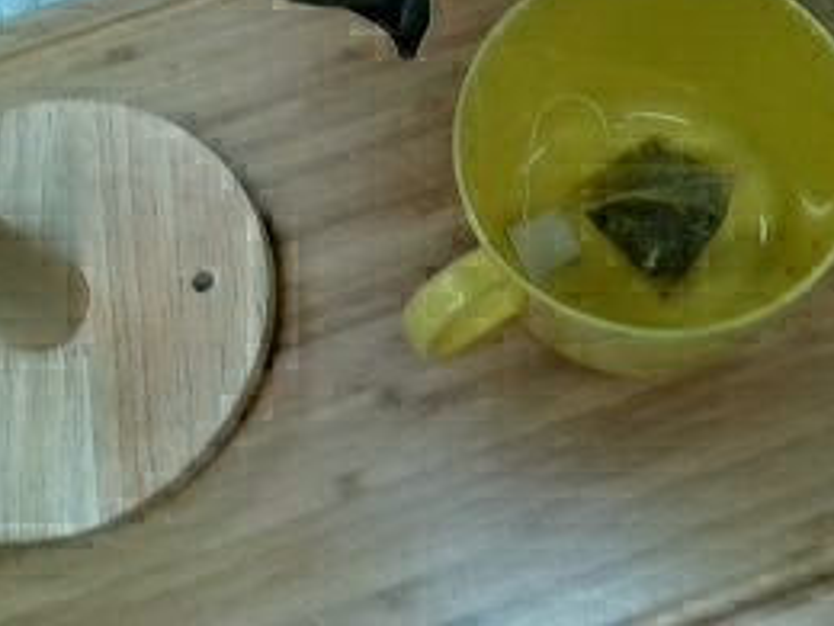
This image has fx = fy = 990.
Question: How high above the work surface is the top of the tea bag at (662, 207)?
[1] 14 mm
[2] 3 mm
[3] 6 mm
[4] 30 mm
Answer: 4

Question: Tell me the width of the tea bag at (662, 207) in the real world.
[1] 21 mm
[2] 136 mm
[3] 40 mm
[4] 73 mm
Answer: 3

